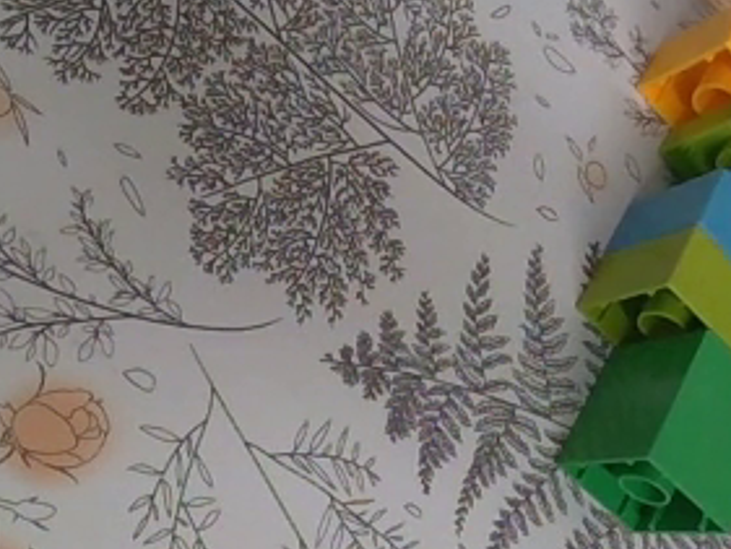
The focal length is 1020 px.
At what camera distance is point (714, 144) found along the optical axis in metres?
0.290

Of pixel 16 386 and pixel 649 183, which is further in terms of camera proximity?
pixel 649 183

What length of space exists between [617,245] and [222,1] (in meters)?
0.120

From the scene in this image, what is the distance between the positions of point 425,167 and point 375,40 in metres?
0.033

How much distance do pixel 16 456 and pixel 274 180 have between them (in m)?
0.085

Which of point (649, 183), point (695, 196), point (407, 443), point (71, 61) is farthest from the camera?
point (649, 183)

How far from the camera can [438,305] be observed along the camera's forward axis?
24.9 cm

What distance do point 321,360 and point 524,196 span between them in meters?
0.076

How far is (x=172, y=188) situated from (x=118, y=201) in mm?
13

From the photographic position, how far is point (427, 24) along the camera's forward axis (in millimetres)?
266

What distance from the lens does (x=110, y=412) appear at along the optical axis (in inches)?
7.95

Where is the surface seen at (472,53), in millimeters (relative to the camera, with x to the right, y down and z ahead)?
(27, -56, 272)

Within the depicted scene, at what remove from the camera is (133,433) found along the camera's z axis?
0.667 ft

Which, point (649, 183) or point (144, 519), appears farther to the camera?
point (649, 183)

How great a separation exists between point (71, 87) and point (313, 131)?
57 millimetres

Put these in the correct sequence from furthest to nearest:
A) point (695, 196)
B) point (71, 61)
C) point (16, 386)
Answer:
1. point (695, 196)
2. point (71, 61)
3. point (16, 386)

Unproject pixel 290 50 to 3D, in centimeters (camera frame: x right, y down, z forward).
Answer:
(-1.8, -5.1, 24.4)

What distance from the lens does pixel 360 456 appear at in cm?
22.9

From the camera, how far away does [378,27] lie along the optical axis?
0.258m

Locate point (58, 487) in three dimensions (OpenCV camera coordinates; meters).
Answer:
(-0.061, 0.042, 0.193)

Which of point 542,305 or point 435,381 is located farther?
point 542,305

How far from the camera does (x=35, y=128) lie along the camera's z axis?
0.207m

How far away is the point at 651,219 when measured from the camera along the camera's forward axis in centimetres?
27.5
